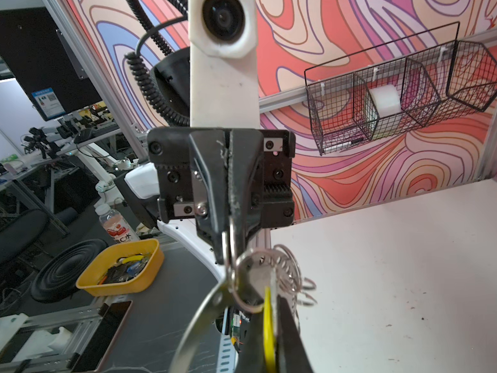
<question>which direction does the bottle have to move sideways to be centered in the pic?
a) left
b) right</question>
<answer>b)</answer>
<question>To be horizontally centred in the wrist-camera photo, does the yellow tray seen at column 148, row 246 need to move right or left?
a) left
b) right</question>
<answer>b)</answer>
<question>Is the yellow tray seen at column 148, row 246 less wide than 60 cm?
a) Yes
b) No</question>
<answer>a)</answer>
